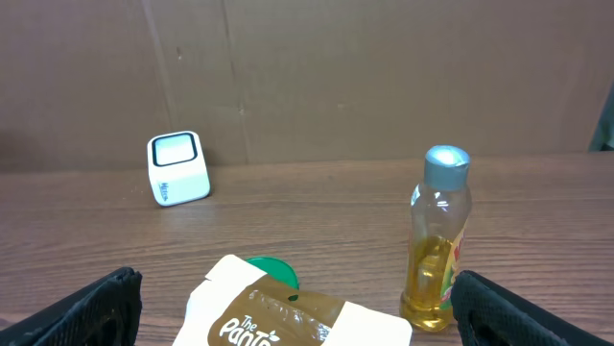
By how much, and which way, is the pouch off to the side of the gripper? (in cm) -> left: 0.4 centimetres
How far off is the bottle from the hand's fingertips? (in cm) -> 18.2 centimetres
From the camera, how far is the pouch? (in cm) -> 19.1 centimetres
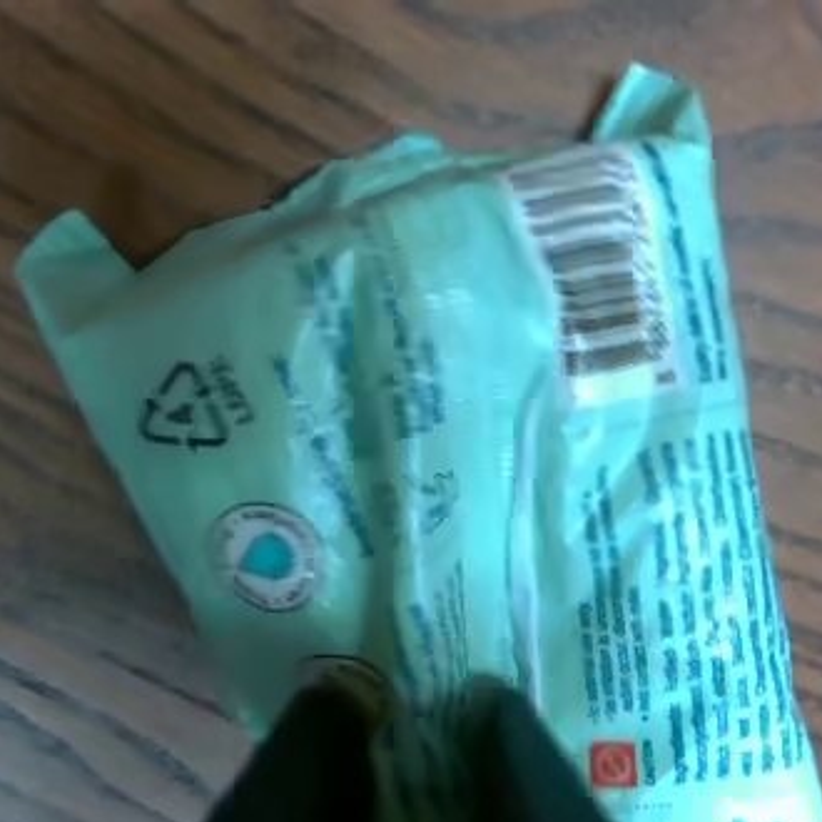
By how much, and which way, is the packet off to the side of the gripper? (in cm) -> right: 0.6 centimetres
From the camera, how far is the packet? (in cm) -> 8.0 centimetres
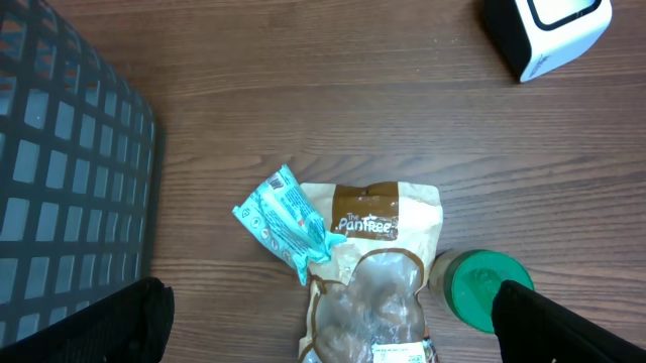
By how much, and which way, is the snack pouch at (373, 272) off to the side of the gripper? (in cm) -> right: 5.1 centimetres
From the camera, how far is the snack pouch at (373, 272)? (in cm) -> 32.9 centimetres
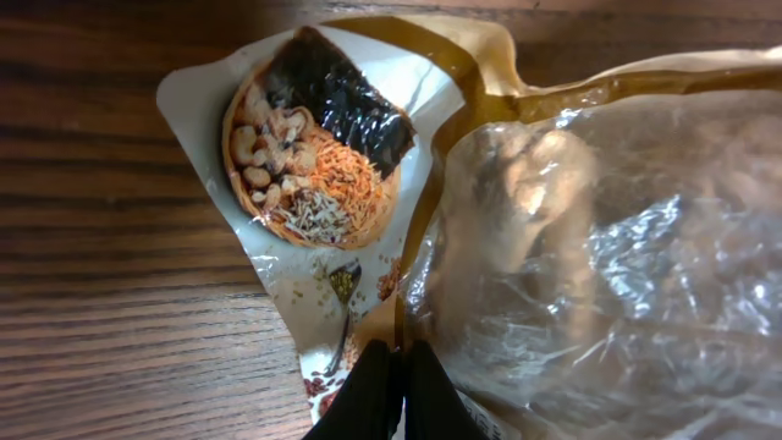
By how much, and which way, is the snack packet at (526, 232) off to the side of the gripper? (in cm) -> right: 3.8 centimetres
From the camera, how far is the snack packet at (526, 232)? (in cm) -> 10.9 centimetres
